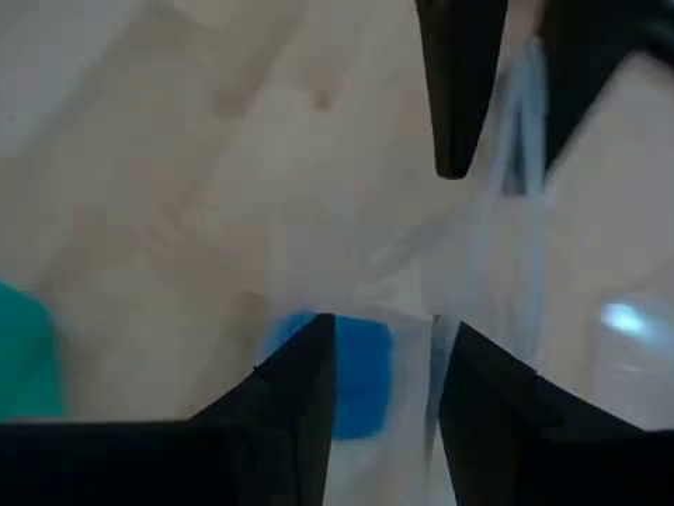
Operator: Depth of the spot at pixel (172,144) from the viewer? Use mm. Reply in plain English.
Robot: The spot at pixel (172,144) lies at roughly 250 mm from the camera.
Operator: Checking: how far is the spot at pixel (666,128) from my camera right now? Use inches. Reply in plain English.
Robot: The depth of the spot at pixel (666,128) is 16.0 in.
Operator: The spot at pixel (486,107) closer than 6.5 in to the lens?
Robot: Yes
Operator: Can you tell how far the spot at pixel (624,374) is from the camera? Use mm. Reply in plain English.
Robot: From where the picture was taken, the spot at pixel (624,374) is about 296 mm away.
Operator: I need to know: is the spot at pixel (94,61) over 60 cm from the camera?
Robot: No
